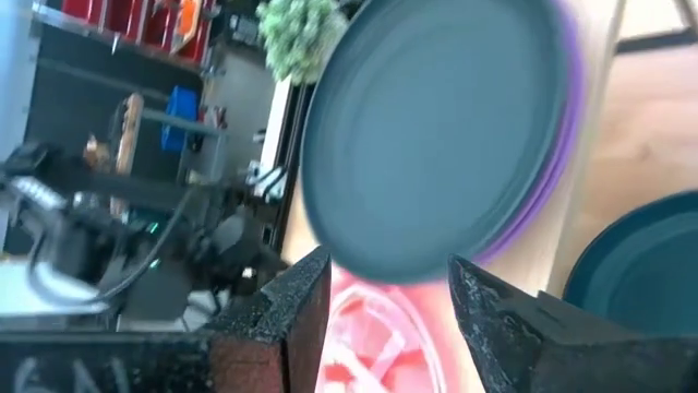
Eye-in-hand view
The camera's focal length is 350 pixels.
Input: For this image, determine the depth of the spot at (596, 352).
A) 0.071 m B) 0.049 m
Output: B
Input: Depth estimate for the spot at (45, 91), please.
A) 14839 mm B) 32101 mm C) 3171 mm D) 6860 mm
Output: C
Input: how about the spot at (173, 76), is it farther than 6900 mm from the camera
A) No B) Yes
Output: A
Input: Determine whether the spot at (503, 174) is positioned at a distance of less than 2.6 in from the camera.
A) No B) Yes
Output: A
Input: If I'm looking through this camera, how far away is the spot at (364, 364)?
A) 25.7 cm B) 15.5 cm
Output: A
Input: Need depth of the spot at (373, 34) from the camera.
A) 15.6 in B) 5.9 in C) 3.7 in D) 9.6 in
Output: D
